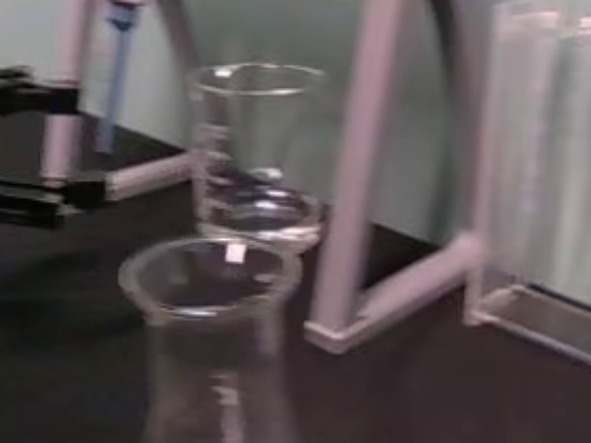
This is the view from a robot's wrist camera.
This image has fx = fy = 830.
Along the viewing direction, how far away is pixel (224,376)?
0.221 m
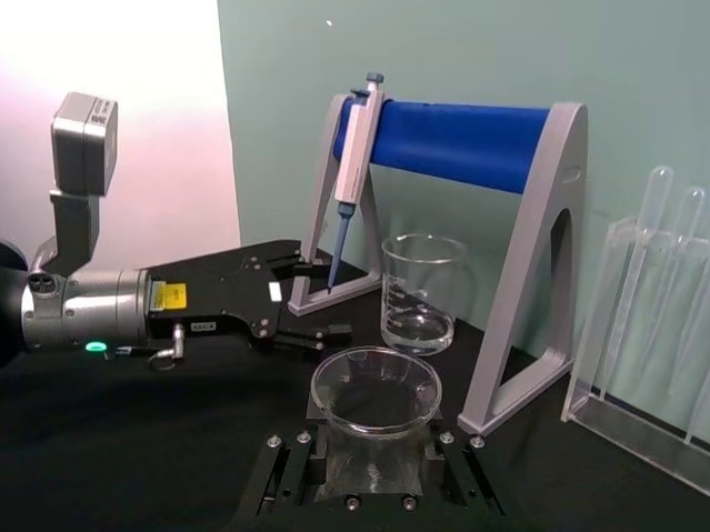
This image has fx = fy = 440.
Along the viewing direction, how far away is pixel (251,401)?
0.417 m
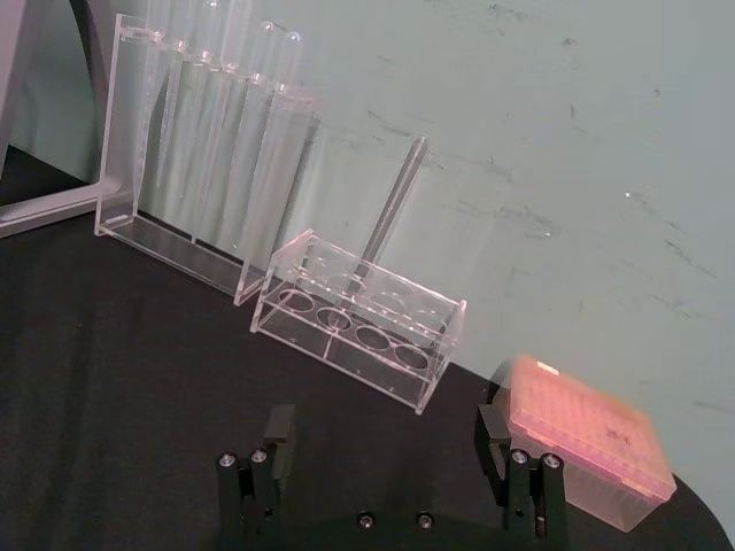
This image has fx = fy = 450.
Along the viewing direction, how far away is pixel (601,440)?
0.331 m
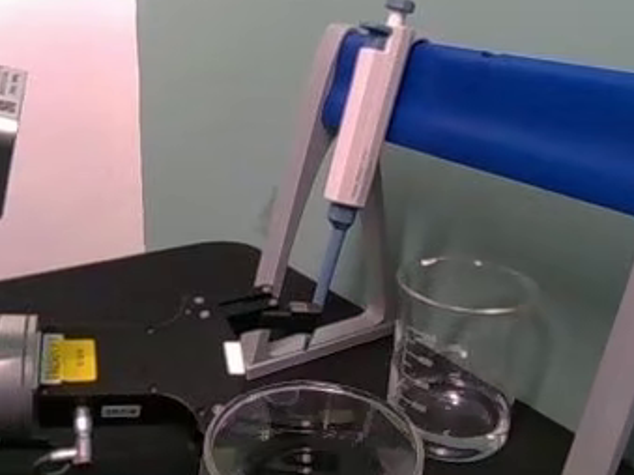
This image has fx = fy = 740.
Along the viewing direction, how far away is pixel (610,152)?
0.384 m
